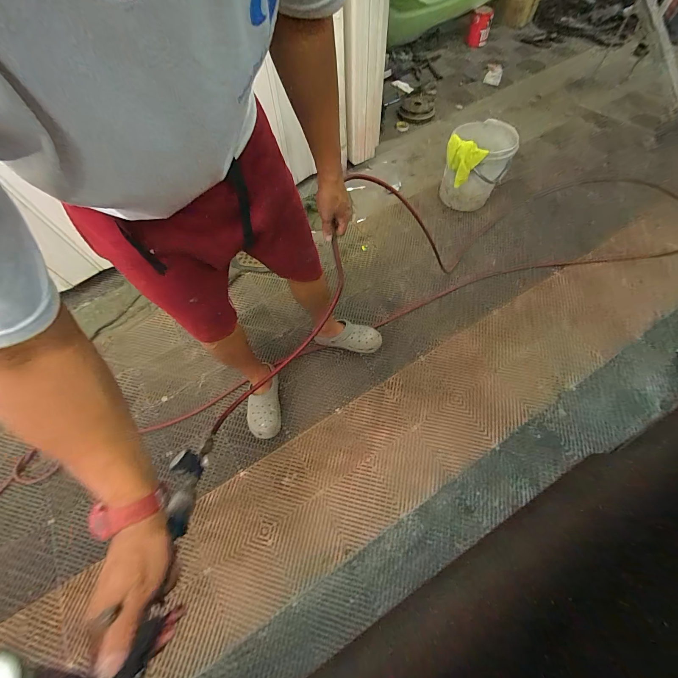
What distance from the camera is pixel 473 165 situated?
4.168 ft

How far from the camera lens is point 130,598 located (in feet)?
0.96

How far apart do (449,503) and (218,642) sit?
2.558ft

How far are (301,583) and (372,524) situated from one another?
26.7cm

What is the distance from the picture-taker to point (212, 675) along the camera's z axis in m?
0.79

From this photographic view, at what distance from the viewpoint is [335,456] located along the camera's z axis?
1.04 m

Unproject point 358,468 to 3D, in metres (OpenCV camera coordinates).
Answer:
(0.068, 0.452, 1.016)

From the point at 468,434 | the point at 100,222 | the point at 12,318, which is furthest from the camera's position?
the point at 468,434

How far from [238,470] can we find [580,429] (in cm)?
122.2

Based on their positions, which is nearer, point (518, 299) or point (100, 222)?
point (100, 222)

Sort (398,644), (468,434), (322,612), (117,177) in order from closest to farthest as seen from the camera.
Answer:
(117,177)
(398,644)
(322,612)
(468,434)

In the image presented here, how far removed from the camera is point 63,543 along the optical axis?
0.94m

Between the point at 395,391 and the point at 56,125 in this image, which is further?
the point at 395,391

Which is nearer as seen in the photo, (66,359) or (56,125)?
(56,125)

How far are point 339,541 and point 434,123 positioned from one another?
2570mm

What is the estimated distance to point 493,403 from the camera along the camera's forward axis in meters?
1.10

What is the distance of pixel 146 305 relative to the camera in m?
1.34

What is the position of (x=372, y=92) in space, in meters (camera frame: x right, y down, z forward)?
(0.163, -1.192, 1.401)

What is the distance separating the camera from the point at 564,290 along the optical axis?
1307 mm

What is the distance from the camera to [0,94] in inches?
6.47

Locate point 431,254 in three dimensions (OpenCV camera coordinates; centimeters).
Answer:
(45.1, -41.0, 141.3)

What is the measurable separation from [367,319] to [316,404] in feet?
1.38

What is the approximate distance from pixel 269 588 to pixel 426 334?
1.03 m
